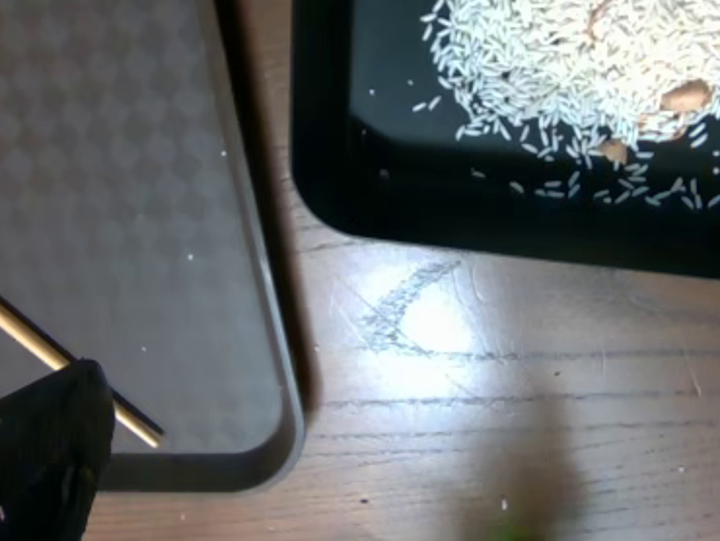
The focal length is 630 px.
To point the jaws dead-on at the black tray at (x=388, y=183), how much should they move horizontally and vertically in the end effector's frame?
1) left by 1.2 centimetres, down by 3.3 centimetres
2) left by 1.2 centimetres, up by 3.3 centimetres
1
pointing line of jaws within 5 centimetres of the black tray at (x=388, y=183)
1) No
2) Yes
2
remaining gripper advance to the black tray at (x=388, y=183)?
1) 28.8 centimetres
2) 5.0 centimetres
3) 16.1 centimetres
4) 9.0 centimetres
3
